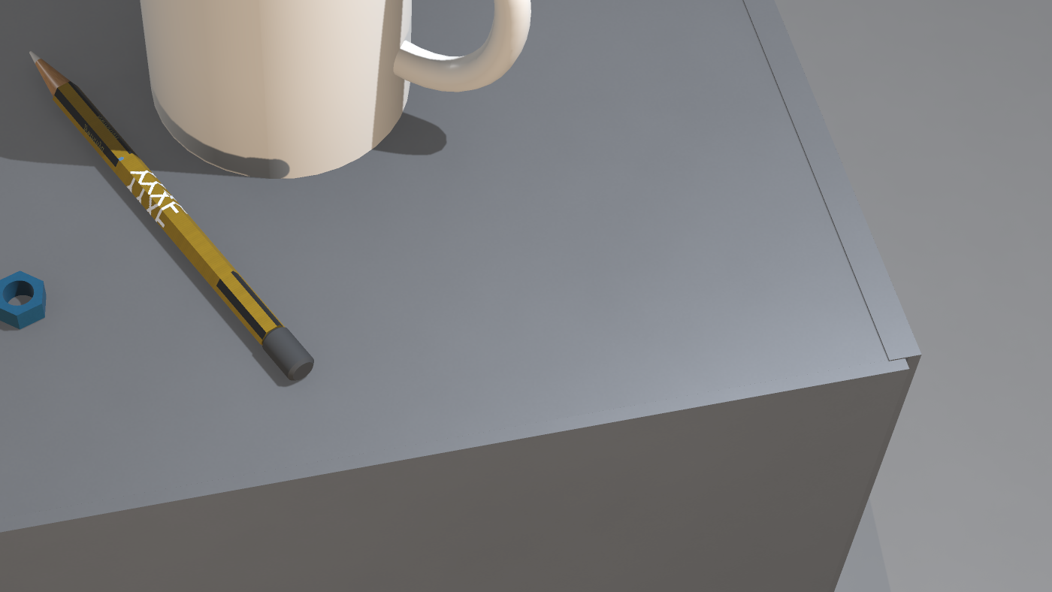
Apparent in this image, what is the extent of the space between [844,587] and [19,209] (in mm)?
1250

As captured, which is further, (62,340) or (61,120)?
(61,120)

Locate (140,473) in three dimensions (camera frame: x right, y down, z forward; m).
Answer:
(-0.099, 0.046, 0.561)

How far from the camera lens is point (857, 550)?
5.853 ft

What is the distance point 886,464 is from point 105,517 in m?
1.345

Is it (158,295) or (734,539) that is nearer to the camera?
(158,295)

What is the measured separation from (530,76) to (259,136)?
3.50 inches

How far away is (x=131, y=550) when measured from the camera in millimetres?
572

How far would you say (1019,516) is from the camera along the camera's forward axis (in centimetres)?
181.2

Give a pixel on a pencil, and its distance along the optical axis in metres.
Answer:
(178, 225), 0.598 metres

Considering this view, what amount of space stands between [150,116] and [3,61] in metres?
0.048

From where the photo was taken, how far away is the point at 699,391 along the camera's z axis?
0.586 metres

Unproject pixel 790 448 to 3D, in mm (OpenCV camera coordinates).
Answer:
(74, 43, 615)

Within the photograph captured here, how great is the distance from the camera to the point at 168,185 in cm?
61.6

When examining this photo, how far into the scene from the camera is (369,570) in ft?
2.012

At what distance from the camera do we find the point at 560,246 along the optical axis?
612 millimetres

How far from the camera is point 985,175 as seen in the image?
6.635 ft
